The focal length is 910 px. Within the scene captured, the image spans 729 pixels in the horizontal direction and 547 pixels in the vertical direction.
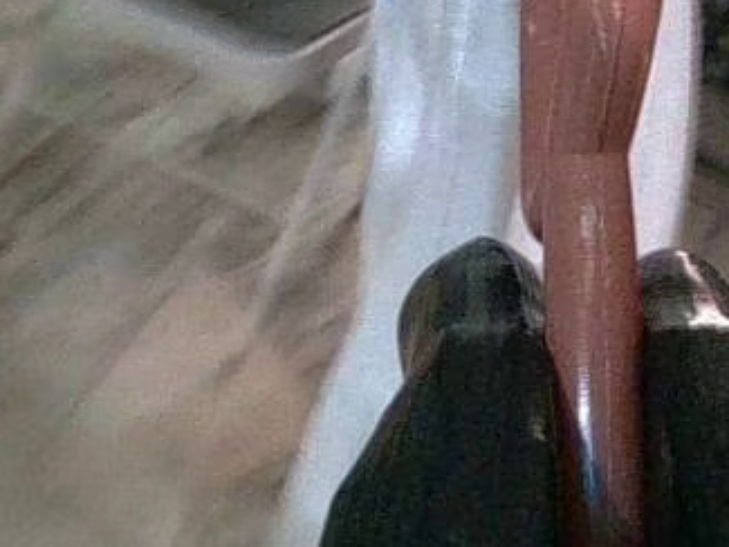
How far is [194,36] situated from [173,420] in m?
0.415

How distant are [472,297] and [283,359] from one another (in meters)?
1.080

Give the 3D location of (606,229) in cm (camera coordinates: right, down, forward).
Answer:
(2.0, -0.4, 7.4)

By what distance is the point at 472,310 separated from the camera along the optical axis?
75mm

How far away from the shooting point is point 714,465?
59mm

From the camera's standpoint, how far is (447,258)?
85 mm

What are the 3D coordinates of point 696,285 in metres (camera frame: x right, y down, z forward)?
(0.030, 0.001, 0.078)

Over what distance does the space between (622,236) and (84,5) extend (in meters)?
0.944

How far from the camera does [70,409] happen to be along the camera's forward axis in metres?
1.030

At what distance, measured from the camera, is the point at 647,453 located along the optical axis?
0.067 metres

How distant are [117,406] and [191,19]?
0.425 m

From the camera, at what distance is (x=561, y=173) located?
0.256 ft

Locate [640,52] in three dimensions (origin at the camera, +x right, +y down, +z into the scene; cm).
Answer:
(2.4, -1.9, 7.7)

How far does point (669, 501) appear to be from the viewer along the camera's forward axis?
2.38 inches

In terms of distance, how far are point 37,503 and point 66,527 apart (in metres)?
0.040

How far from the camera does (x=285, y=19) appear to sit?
1002 mm

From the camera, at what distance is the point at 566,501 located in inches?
2.62

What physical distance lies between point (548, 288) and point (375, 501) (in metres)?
0.025
